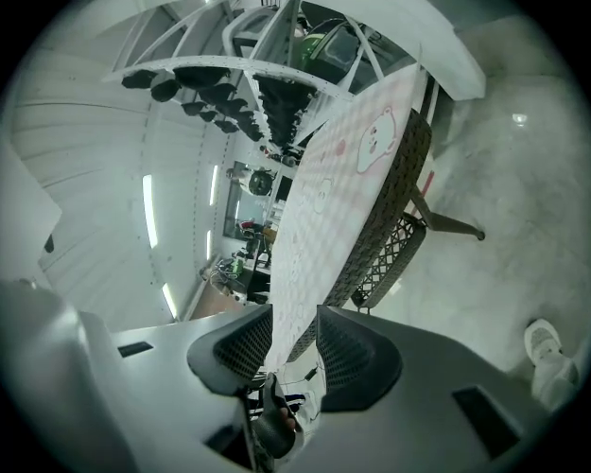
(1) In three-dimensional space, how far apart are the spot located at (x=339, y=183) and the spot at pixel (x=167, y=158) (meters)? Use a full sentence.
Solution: The straight-line distance between the spot located at (x=339, y=183) and the spot at pixel (x=167, y=158) is 3.30 m.
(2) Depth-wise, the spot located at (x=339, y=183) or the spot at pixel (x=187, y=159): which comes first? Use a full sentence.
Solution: Comparing the spot located at (x=339, y=183) and the spot at pixel (x=187, y=159), the smaller distance from the camera belongs to the spot located at (x=339, y=183).
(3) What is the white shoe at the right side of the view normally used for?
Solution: Wearing on a foot
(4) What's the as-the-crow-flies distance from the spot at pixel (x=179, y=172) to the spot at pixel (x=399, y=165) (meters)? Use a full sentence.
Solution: distance from the spot at pixel (x=179, y=172) to the spot at pixel (x=399, y=165) is roughly 3.73 m
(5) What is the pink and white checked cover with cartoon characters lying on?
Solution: A table-like surface
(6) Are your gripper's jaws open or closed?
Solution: Your gripper is open, with a gap between its two jaws.
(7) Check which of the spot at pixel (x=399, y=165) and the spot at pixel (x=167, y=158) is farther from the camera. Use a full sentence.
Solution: Between the spot at pixel (x=399, y=165) and the spot at pixel (x=167, y=158), the greater distance from the camera belongs to the spot at pixel (x=167, y=158).
